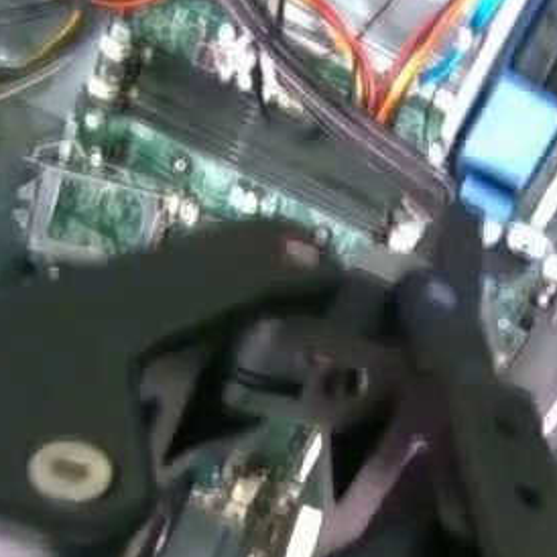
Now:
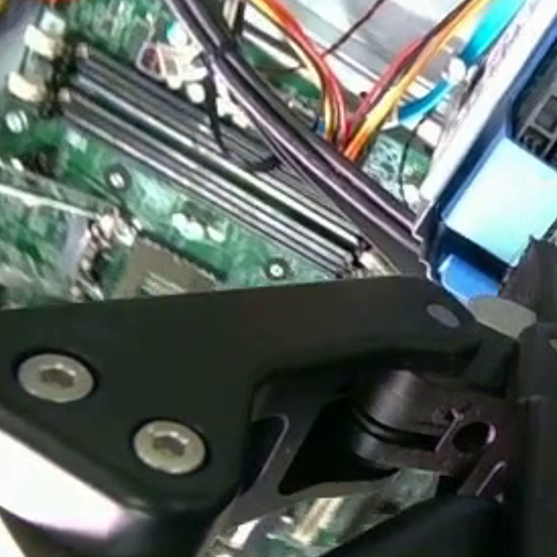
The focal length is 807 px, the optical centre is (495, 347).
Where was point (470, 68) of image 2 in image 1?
[476, 36]
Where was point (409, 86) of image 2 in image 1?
[425, 59]
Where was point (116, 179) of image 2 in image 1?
[180, 164]
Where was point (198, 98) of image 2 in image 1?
[246, 86]
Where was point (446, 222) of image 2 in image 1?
[462, 160]
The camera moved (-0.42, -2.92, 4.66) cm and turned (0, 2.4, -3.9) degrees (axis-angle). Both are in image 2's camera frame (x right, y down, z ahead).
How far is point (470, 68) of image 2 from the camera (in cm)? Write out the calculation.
In image 1: (476, 36)
Lens distortion: small
Without the rotation = (476, 36) rotated by (0, -2.4, 3.9) degrees = (463, 34)
Disparity in y = 34 − 68 = -34 px
Pixels from centre = 34 − 347 = -313 px
Depth = (focal length × move down − pixels from centre × move ahead) ÷ disparity = (807 × (-2.92) − (-313) × 4.66) ÷ (-34) = (-2356.44 − (-1458.58)) ÷ (-34) = -897.86 ÷ (-34) = 26.4 cm
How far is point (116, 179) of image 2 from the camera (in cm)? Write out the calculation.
In image 1: (180, 164)
Lens distortion: small
Without the rotation = (180, 164) rotated by (0, -2.4, 3.9) degrees = (154, 138)
Disparity in y = 138 − 179 = -41 px
Pixels from centre = 138 − 347 = -209 px
Depth = (focal length × move down − pixels from centre × move ahead) ÷ disparity = (807 × (-2.92) − (-209) × 4.66) ÷ (-41) = (-2356.44 − (-973.94)) ÷ (-41) = -1382.5 ÷ (-41) = 33.7 cm
